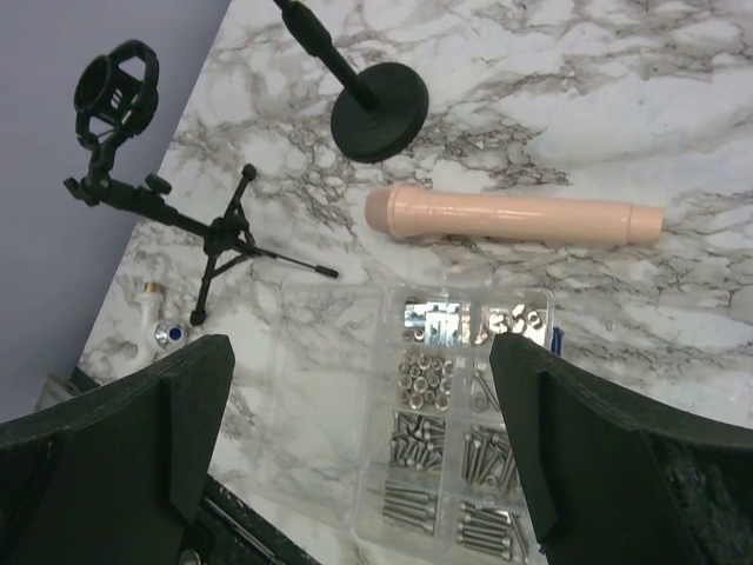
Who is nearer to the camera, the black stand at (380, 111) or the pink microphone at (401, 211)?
the pink microphone
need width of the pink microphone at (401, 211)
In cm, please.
approximately 3.3 cm
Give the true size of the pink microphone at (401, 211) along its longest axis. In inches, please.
approximately 9.0 in
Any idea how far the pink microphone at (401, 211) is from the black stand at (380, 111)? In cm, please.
approximately 13.4 cm
